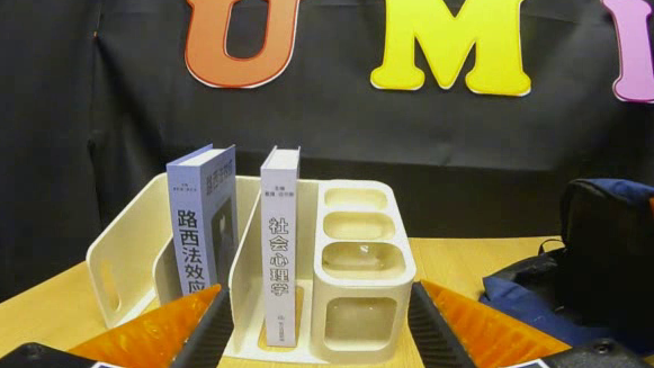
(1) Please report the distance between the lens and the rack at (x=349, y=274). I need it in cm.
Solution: 34.5 centimeters
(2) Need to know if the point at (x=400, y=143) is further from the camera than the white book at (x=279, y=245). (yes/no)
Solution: Yes
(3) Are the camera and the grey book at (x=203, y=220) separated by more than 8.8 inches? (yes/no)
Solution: Yes
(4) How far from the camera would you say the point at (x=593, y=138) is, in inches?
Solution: 24.2 inches
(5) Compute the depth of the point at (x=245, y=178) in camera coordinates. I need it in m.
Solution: 0.507 meters
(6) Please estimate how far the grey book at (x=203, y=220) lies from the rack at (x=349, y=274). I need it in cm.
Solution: 15.4 centimeters
